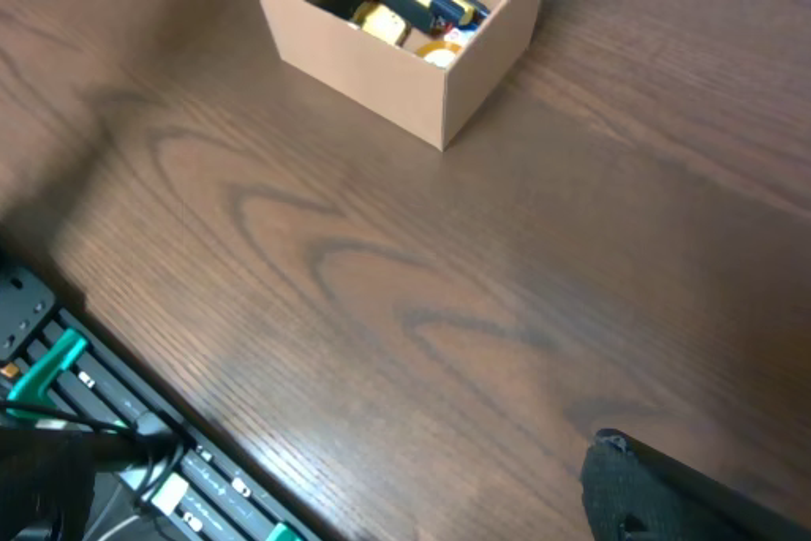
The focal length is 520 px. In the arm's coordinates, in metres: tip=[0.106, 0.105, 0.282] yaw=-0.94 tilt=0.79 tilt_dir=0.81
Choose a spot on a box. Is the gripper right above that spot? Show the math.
Box: pixel (427, 97)
Going straight down, the gripper lands at: (402, 469)
Error right in the image: about 0.032 m
Error up in the image: about 0.266 m
Image right, in the arm's axes = (cos(yaw), sin(yaw)) = (cos(-0.94), sin(-0.94)) = (0.590, -0.808)
Image up, in the arm's axes = (-sin(yaw), cos(yaw)) = (0.808, 0.590)
Move = error right * image right + error up * image up = 0.032 * (0.590, -0.808) + 0.266 * (0.808, 0.590) = (0.234, 0.131) m
Target = tip + move = (0.106, 0.105) + (0.234, 0.131) = (0.340, 0.236) m
Length of the move = sqrt(0.234^2 + 0.131^2) = 0.268 m
Lined up (within 0.02 m)? 0.268 >= 0.02, so no
